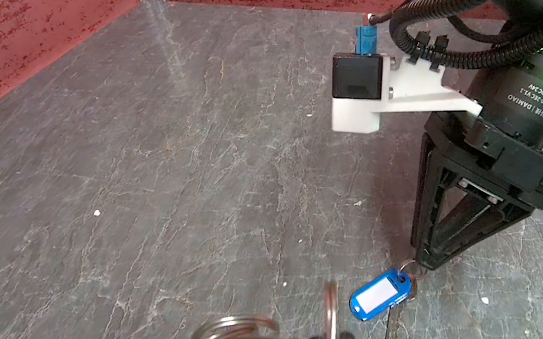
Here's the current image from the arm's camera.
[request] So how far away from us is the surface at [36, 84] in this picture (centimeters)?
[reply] Estimated at 61.7 cm.
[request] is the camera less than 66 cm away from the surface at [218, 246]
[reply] Yes
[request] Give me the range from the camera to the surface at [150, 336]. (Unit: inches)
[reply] Somewhere near 12.4 in.
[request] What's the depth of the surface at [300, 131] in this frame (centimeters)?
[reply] It's roughly 44.3 cm from the lens.
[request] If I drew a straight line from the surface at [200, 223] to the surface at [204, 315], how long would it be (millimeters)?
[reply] Estimated: 85 mm.
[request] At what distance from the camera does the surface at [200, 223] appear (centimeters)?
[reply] Roughly 37.8 cm from the viewpoint.
